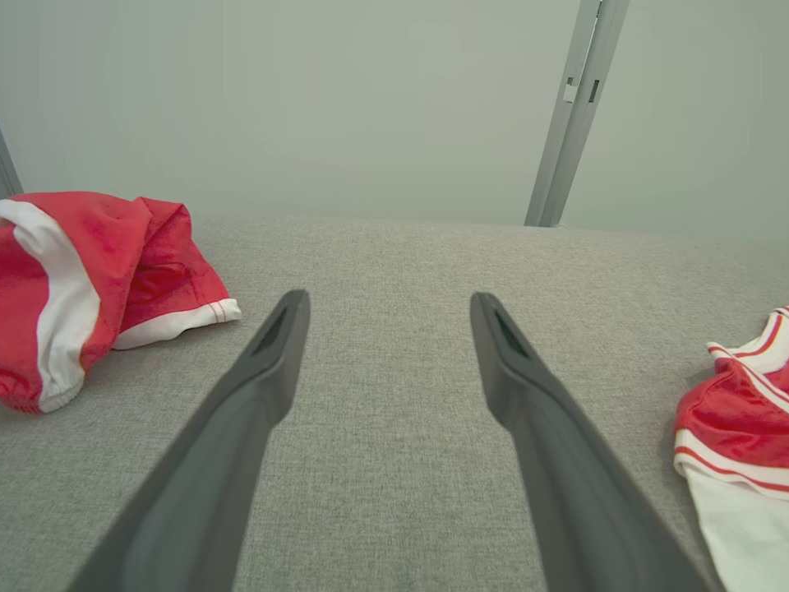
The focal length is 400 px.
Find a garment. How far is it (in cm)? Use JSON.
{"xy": [85, 278], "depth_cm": 21.7}
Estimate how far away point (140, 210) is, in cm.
25.3
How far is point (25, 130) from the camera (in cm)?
69.1
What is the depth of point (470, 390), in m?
0.239
